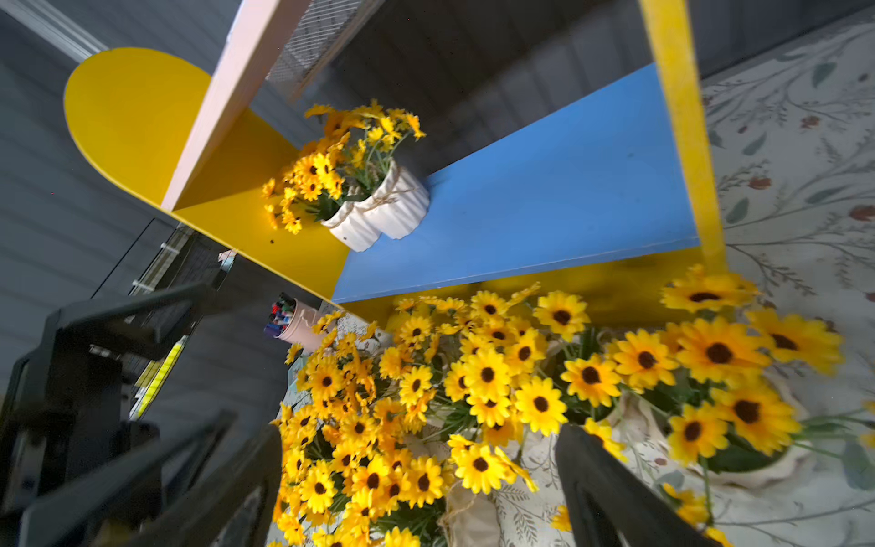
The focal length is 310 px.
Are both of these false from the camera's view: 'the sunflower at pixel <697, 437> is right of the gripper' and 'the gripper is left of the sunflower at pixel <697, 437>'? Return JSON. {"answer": "no"}
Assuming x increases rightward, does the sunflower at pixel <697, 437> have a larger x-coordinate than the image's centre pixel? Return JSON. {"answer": "yes"}
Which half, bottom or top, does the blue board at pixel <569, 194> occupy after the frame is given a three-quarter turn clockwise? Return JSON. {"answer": "top"}
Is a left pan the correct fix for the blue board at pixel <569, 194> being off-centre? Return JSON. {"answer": "no"}
